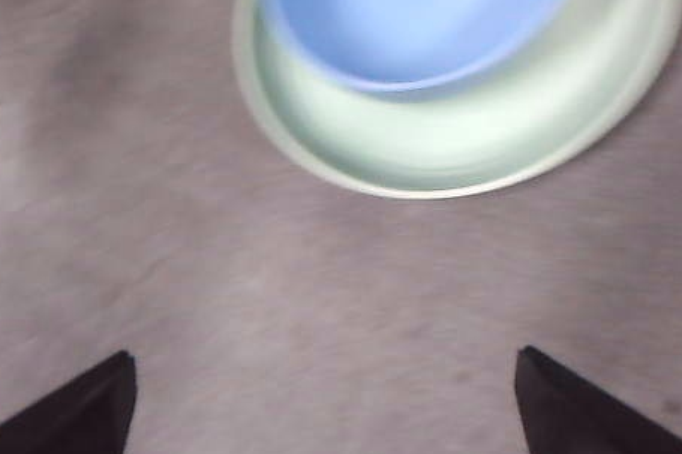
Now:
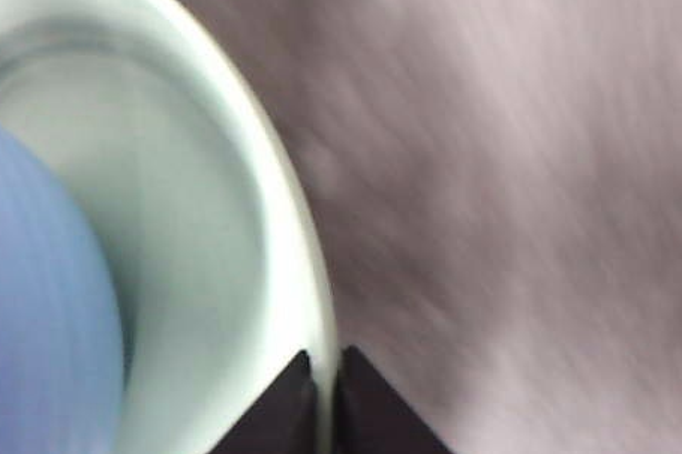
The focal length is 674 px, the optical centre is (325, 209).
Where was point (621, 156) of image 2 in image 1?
out of view
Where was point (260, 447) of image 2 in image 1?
on the gripper
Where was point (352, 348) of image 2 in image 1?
on the gripper
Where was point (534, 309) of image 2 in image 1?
out of view
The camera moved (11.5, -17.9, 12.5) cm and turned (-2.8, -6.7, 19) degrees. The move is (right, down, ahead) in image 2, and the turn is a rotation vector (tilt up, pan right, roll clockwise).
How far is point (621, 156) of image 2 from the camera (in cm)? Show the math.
Same point in image 1: out of view, so can't triangulate
Depth ~ 14.9 cm
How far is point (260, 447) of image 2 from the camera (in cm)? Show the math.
Same point in image 1: it moves with the camera, so can't triangulate
Depth ~ 8.6 cm
